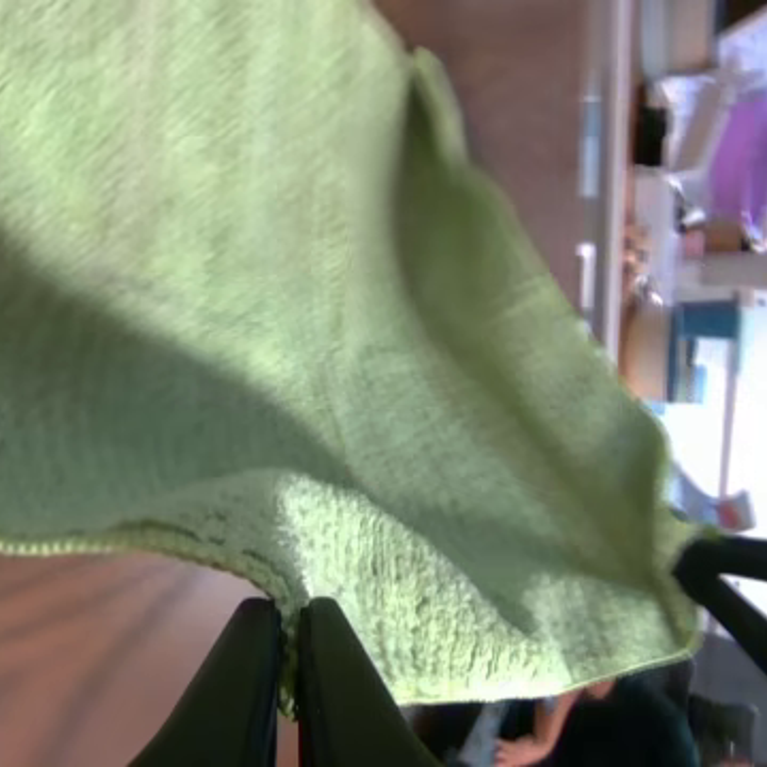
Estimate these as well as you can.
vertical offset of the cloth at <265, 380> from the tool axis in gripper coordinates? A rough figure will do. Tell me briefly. It's 1 in down.
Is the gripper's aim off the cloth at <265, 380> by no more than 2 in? yes
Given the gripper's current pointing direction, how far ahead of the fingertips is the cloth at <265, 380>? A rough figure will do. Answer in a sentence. Along where the gripper points, the separation between its tips and the cloth at <265, 380> is 5 in.
